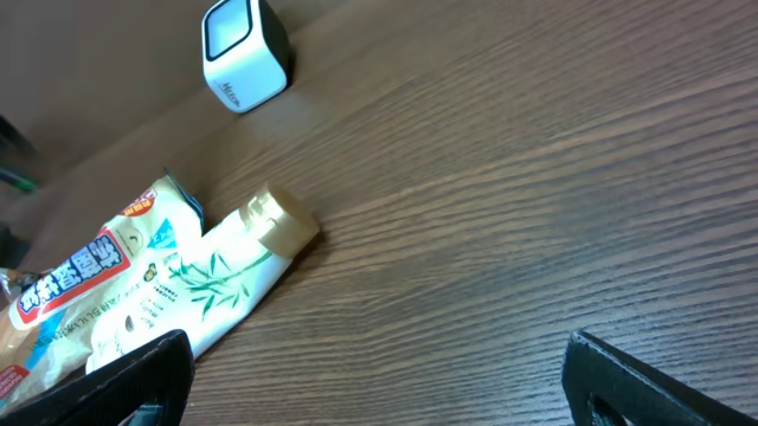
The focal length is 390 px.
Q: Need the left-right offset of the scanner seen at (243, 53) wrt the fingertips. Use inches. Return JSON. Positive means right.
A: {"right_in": -5.8}
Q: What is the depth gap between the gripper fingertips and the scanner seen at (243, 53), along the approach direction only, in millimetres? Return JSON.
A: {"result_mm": 377}
